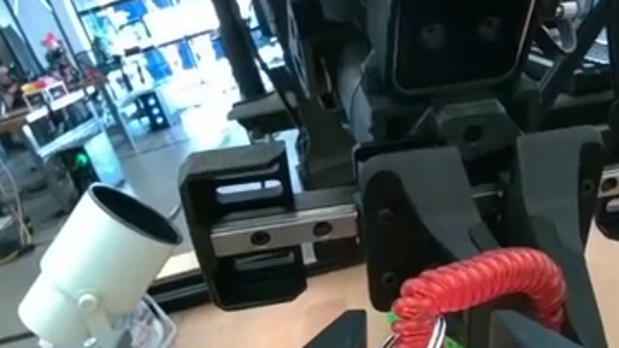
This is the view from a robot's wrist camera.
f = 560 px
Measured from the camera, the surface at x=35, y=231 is 423 centimetres away.
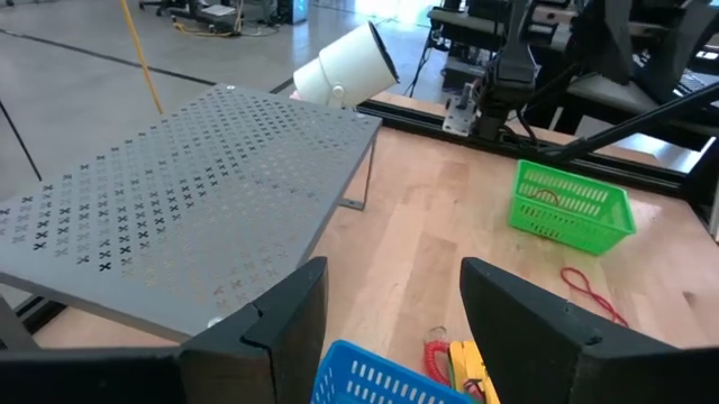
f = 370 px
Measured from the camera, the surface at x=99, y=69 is 292 centimetres away.
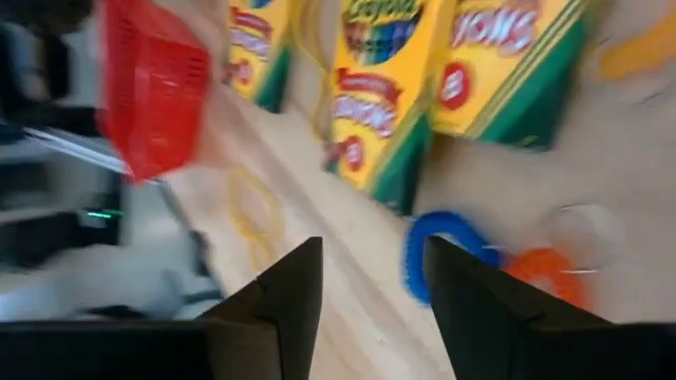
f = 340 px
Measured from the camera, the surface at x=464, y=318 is 8 centimetres away.
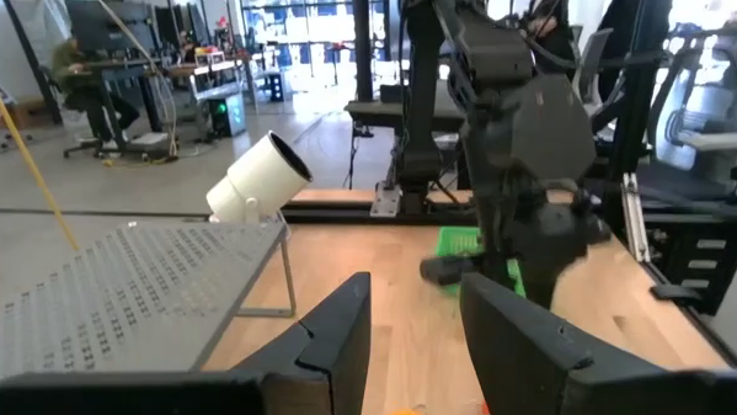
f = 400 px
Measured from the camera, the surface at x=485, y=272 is 35 centimetres away.
